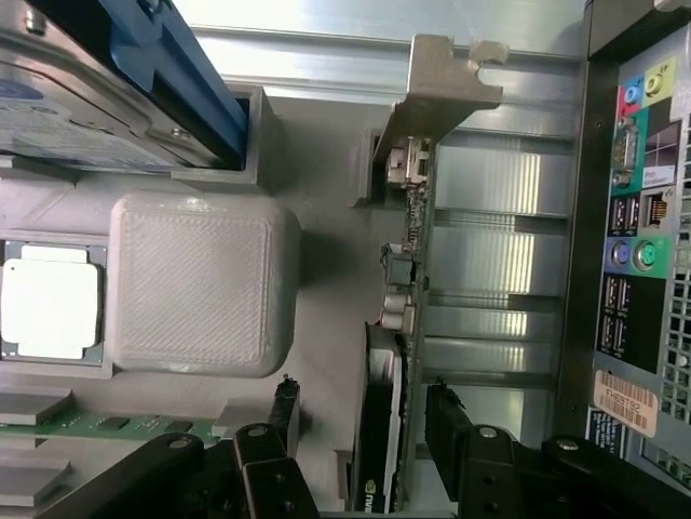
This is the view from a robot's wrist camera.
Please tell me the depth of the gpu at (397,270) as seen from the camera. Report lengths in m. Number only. 0.136
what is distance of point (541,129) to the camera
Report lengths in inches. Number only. 8.3
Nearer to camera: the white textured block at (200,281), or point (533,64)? white textured block at (200,281)
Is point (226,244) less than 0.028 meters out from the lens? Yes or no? No.
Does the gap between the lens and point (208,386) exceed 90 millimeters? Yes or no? Yes.
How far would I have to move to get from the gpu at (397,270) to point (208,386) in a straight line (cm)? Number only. 12.2
